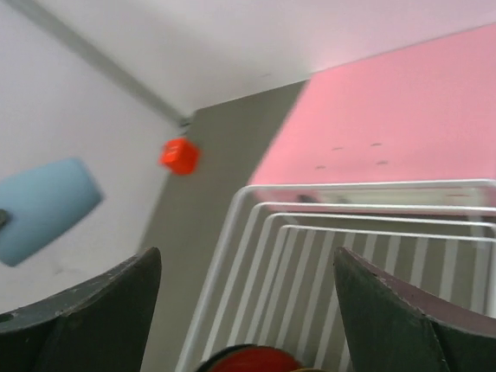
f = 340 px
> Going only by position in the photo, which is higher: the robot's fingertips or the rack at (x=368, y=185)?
The rack at (x=368, y=185).
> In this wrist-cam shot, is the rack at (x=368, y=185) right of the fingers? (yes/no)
Yes.
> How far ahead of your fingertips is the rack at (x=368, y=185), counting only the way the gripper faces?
About 7.3in.
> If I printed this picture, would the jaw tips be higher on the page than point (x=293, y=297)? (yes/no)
Yes.
